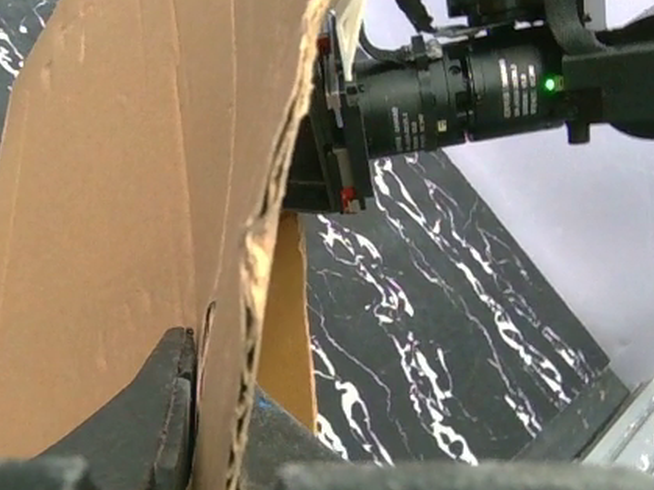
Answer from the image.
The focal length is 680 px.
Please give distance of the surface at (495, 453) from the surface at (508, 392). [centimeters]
The distance is about 6.7 cm.
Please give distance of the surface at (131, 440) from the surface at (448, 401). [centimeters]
The distance is about 45.9 cm.
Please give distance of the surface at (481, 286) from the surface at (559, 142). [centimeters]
The distance is about 18.1 cm.
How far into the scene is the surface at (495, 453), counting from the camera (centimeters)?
The depth is 51.7 cm.
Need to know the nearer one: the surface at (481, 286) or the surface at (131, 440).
Going with the surface at (131, 440).
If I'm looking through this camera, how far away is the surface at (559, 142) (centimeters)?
Maybe 71.8 cm.
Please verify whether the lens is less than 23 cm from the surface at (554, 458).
No.
